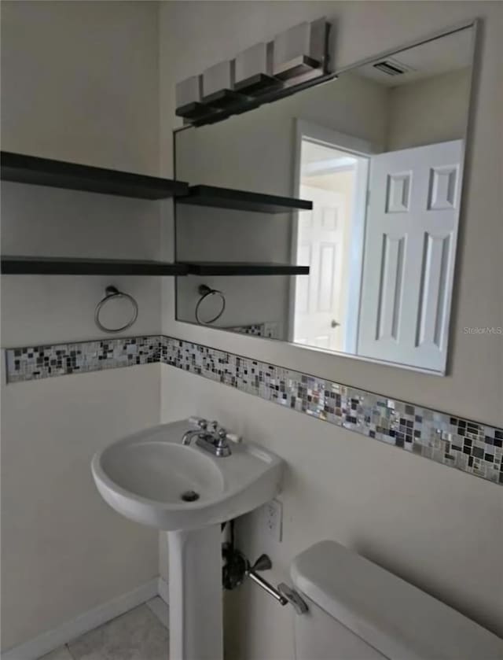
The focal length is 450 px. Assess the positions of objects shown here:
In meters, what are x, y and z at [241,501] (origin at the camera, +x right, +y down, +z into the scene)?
(-0.03, 0.48, 1.26)

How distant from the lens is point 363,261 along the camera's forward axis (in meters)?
1.19

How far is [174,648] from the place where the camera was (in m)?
1.39

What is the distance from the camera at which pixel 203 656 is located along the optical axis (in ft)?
4.56

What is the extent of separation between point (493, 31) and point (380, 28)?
0.29 metres

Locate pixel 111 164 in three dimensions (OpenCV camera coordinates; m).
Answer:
(-0.53, -0.62, 1.69)

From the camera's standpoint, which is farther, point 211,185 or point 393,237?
point 211,185

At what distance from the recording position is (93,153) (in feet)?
5.38

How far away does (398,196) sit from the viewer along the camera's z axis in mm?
1096

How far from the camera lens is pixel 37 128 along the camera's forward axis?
151 centimetres

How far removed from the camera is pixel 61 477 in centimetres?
171

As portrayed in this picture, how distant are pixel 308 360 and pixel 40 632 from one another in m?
1.51

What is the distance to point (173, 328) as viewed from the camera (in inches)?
72.5

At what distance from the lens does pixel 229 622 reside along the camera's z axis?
1648mm

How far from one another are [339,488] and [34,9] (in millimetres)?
1768

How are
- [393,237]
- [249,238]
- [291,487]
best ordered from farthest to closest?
1. [249,238]
2. [291,487]
3. [393,237]

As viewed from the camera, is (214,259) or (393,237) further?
(214,259)

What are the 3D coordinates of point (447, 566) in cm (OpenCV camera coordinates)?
(44, 53, 101)

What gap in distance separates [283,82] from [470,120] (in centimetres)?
63

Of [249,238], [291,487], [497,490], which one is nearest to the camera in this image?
[497,490]

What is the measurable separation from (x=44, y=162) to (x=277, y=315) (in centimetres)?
82

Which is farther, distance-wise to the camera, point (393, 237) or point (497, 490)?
point (393, 237)

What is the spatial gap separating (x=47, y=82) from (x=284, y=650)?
2.02m
